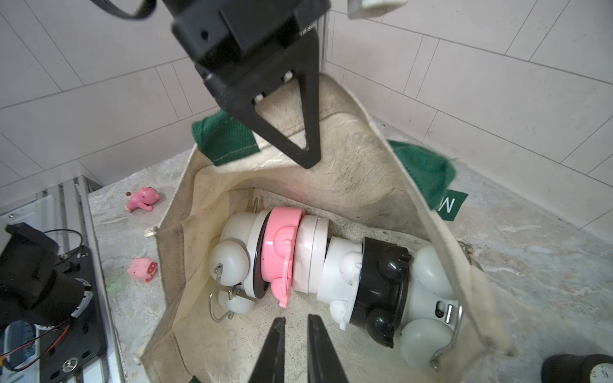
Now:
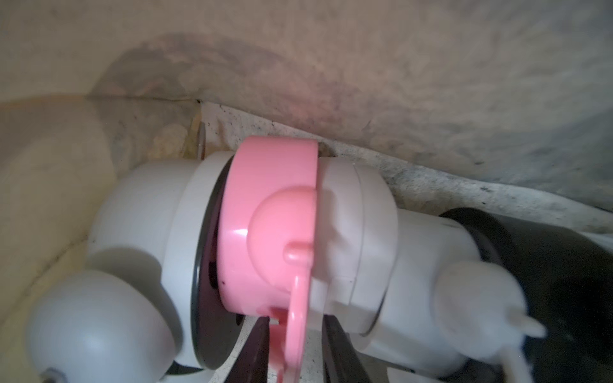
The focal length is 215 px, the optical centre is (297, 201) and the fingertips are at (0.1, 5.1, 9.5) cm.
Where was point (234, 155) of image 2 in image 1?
[271, 211]
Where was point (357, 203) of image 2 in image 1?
[312, 232]
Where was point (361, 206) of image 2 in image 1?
[313, 233]
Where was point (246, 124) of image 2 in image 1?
[274, 198]
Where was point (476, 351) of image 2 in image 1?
[347, 277]
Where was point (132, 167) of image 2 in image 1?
[233, 213]
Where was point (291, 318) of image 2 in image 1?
[285, 264]
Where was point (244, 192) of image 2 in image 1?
[272, 227]
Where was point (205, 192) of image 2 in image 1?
[262, 222]
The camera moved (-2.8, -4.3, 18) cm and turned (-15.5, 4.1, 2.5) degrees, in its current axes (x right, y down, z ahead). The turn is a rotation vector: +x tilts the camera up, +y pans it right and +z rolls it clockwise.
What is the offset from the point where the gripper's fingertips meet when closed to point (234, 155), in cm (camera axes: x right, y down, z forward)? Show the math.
Match in image 1: (271, 211)
Lens distortion: small, but non-square pixels can throw off triangulation
Depth by eye: about 10.6 cm
Right of the camera: about -3.1 cm
Down from the camera: about -2.1 cm
Offset = (right, down, depth) - fingertips = (-3.1, -2.1, 10.6) - (0.1, 5.1, 9.5) = (-3.2, -7.2, 1.1) cm
Would the fingertips close on that exact spot? no
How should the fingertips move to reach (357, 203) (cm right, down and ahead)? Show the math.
Match in image 1: (312, 232)
Lens distortion: small
Corrected for the turn = (312, 232) rotated by (15.5, -4.1, -2.5) degrees = (297, 173)
Shift in x = 297 - 357 = -60 px
Pixels from centre = 297 - 297 = 0 px
Depth = (focal length * move right - pixels from centre * move ahead) / shift = (215 * (-2.8) - 0 * 18) / (-60) = (-602 - 0) / (-60) = -602 / (-60) = 10.0 cm
Right of the camera = (x - centre x) * depth / focal length = (357 - 297) * 10.0 / 215 = 2.8 cm
Down from the camera = (y - centre y) * depth / focal length = (203 - 201) * 10.0 / 215 = 0.1 cm
Offset = (right, down, depth) - fingertips = (2.8, 0.1, 10.0) - (0.1, 5.1, 9.5) = (2.7, -5.0, 0.5) cm
Would the fingertips close on that exact spot? no
